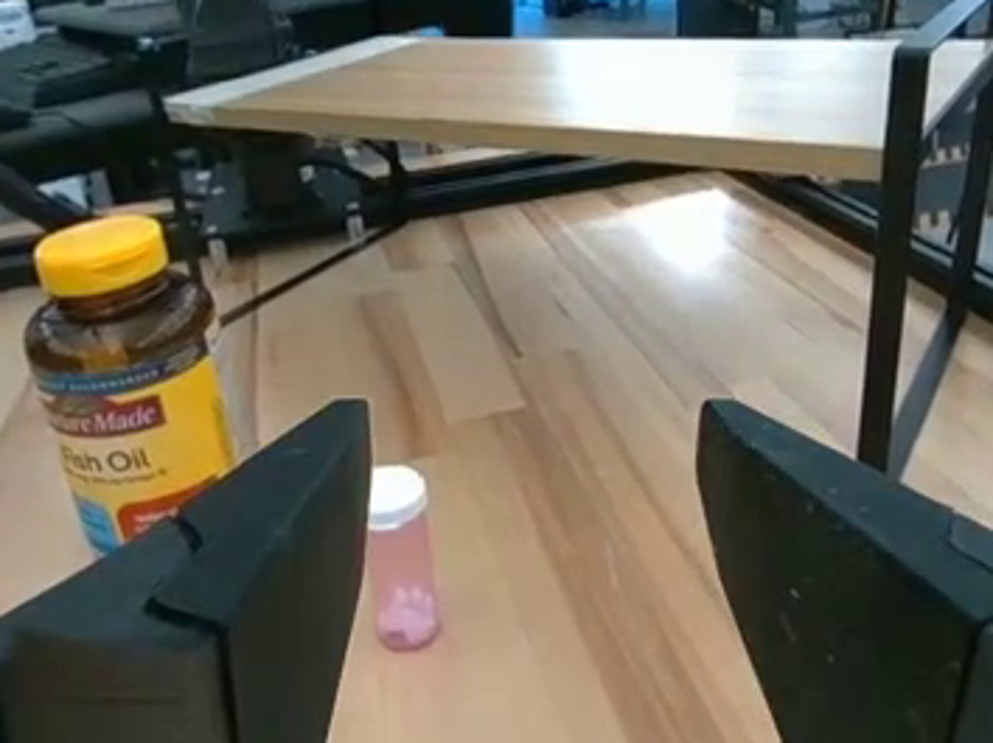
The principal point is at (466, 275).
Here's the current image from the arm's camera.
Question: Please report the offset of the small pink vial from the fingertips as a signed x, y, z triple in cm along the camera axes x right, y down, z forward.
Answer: (-3.0, 7.4, 18.9)

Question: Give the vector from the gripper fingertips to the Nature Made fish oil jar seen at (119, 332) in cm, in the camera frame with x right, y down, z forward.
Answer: (-12.8, 0.1, 20.7)

